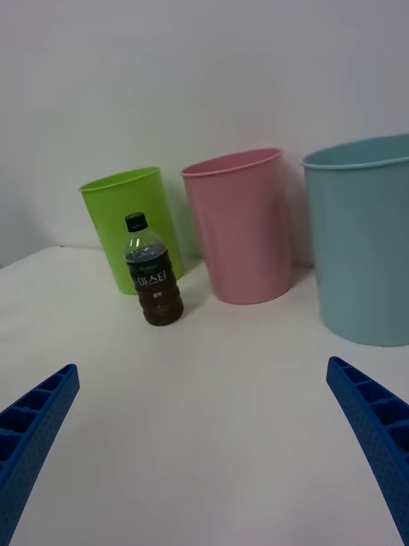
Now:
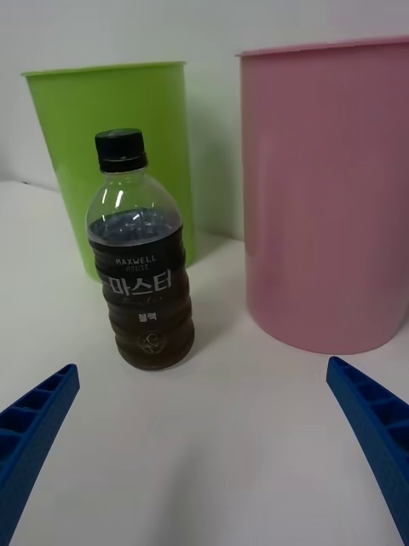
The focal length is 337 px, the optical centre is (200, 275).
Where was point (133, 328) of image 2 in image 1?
[151, 302]
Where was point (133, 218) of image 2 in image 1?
[145, 250]
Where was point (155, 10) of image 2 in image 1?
[140, 139]
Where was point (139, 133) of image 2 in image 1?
[142, 214]
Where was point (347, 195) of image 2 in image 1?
[233, 225]
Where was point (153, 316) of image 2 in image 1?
[160, 293]
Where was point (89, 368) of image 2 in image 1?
[132, 330]
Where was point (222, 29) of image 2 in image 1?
[178, 146]
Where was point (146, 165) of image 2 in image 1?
[147, 226]
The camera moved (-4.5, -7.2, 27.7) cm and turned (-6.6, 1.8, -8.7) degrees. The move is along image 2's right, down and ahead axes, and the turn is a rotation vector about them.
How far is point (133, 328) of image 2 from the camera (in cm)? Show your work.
Match in image 1: (151, 302)
Lens distortion: small
Without the rotation = (151, 302) rotated by (6.6, -1.8, 8.7) degrees = (140, 255)
Parallax in y = 255 - 328 = -73 px
Pixels from centre = 255 - 275 = -20 px
Depth = (focal length * move down - pixels from centre * move ahead) / parallax = (337 * (-7.2) - (-20) * 27.7) / (-73) = (-2426.4 - (-554)) / (-73) = -1872.4 / (-73) = 25.6 cm
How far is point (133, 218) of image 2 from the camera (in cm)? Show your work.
Match in image 1: (145, 250)
Lens distortion: small
Without the rotation = (145, 250) rotated by (6.6, -1.8, 8.7) degrees = (141, 201)
Parallax in y = 201 - 218 = -17 px
Pixels from centre = 201 - 275 = -74 px
Depth = (focal length * move down - pixels from centre * move ahead) / parallax = (337 * (-7.2) - (-74) * 27.7) / (-17) = (-2426.4 - (-2049.8)) / (-17) = -376.6 / (-17) = 22.2 cm
